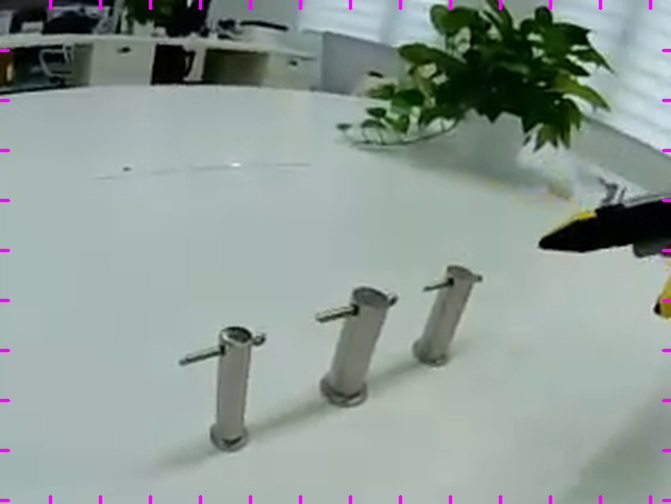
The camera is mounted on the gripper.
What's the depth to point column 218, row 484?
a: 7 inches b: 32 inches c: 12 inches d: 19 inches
a
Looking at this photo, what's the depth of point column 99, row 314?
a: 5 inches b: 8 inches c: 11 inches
c
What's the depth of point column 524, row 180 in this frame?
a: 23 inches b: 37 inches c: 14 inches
b
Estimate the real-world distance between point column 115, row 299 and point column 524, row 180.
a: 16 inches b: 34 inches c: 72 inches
b
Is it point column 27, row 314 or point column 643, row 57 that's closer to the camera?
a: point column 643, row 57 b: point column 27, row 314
b
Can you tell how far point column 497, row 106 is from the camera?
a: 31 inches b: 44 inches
a
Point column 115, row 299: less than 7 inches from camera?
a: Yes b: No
b
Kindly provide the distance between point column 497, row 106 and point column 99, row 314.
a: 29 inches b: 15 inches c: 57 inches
a
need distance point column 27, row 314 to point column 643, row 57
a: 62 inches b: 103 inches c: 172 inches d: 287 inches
b
